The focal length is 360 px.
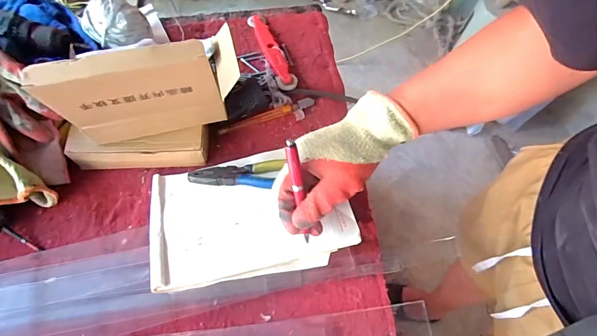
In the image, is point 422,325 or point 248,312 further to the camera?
point 422,325

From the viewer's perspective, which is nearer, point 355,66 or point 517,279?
point 517,279

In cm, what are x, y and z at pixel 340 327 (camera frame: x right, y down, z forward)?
(5.1, 19.5, 43.9)

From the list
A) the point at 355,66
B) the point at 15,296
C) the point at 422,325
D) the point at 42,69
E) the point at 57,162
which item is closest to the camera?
the point at 42,69

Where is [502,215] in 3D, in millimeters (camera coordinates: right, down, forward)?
(330, 77, 579)

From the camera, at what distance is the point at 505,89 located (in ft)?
1.277

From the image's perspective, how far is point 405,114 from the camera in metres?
0.404

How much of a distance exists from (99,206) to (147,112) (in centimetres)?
16.0

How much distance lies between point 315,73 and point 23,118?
0.433 meters

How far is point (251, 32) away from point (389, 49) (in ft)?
4.291

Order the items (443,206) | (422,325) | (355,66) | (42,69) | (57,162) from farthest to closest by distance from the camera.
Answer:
(355,66) → (443,206) → (422,325) → (57,162) → (42,69)

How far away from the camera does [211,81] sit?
0.427m

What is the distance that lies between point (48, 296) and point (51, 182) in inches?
6.47

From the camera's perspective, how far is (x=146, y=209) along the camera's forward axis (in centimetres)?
50.8

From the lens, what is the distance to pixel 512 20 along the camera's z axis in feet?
1.273

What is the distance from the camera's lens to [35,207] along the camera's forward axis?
50.7 cm

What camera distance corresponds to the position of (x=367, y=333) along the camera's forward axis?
0.430 m

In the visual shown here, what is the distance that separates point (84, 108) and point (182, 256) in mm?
210

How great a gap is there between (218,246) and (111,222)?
166 millimetres

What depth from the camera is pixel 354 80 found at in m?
1.782

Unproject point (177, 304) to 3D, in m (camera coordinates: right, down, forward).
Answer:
(-0.150, 0.169, 0.443)

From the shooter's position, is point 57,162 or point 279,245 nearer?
point 279,245

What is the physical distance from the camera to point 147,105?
442mm
